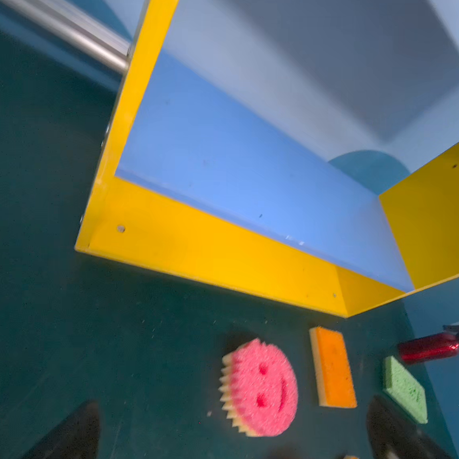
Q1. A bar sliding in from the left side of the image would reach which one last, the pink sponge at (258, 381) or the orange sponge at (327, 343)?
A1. The orange sponge

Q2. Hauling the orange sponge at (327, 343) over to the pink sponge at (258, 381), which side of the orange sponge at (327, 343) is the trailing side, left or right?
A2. Right

